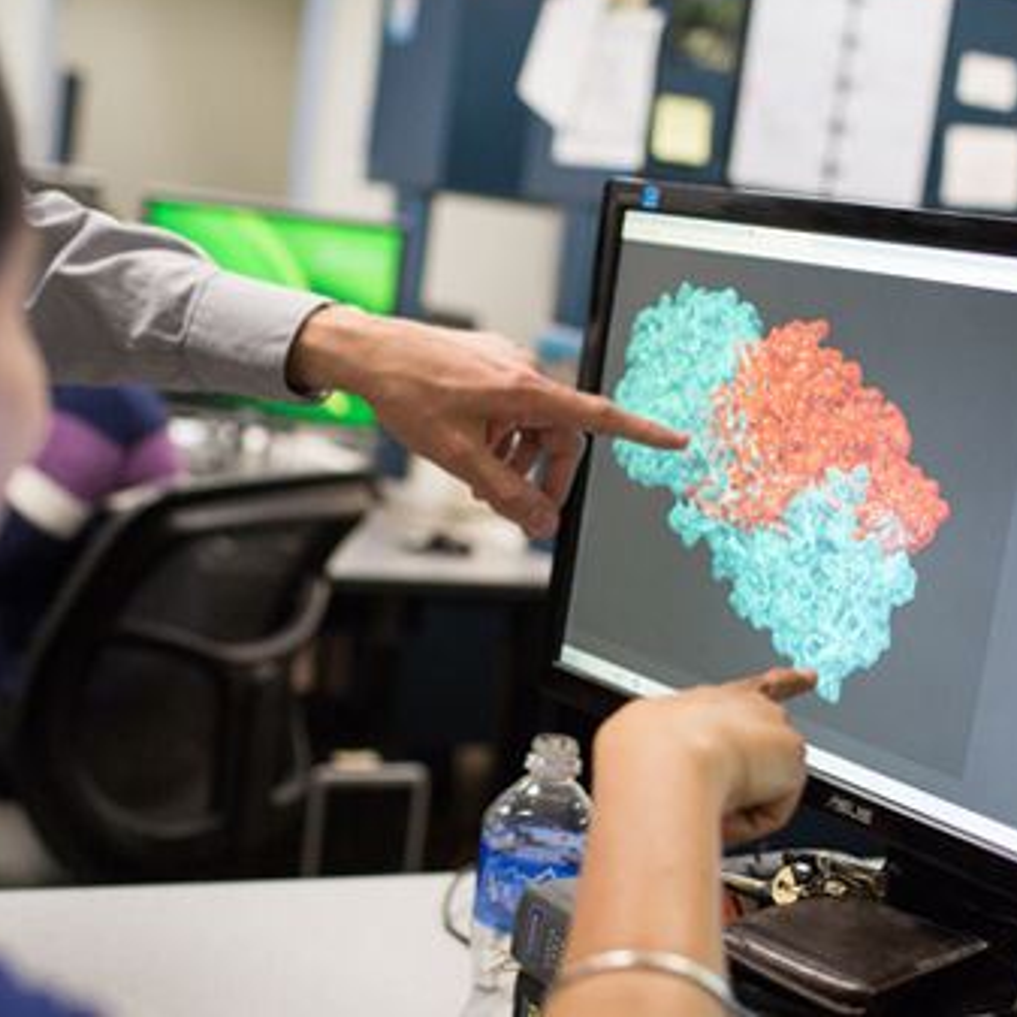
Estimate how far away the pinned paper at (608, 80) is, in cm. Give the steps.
Edges: (618, 11), (595, 169)
Actual span ≈ 25.9 cm
Span in the image = √((618 - 595)² + (169 - 11)²) = 160 px
Focal length ≈ 1430 px
Depth = focal length × actual span / span in the image = 1430 × 25.9 / 160 = 231.5 cm
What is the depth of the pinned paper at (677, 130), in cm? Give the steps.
Edges: (682, 94), (682, 166)
Actual span ≈ 11.4 cm
Span in the image = 166 - 94 = 72 px
Depth = focal length × actual span / span in the image = 1430 × 11.4 / 72 = 226.4 cm
